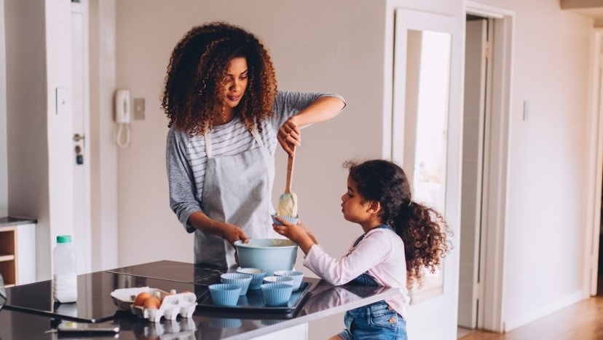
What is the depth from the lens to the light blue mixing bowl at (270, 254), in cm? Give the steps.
Opposite edges: (236, 257), (296, 257)
Real span parallel to the image plane ~ 16.0 cm
Apparent span = 296 - 236 = 60 px
Focal length ~ 770 px
Depth = focal length * real span / apparent span = 770 * 16.0 / 60 = 205.3 cm
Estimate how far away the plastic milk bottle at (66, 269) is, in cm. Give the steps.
Opposite edges: (64, 235), (65, 303)
Real span parallel to the image plane ~ 16.2 cm
Apparent span = sqrt((65 - 64)**2 + (303 - 235)**2) = 68 px
Depth = focal length * real span / apparent span = 770 * 16.2 / 68 = 183.4 cm
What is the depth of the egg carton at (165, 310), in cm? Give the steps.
Opposite edges: (110, 294), (197, 305)
Real span parallel to the image plane ~ 19.1 cm
Apparent span = sqrt((197 - 110)**2 + (305 - 294)**2) = 88 px
Depth = focal length * real span / apparent span = 770 * 19.1 / 88 = 167.1 cm
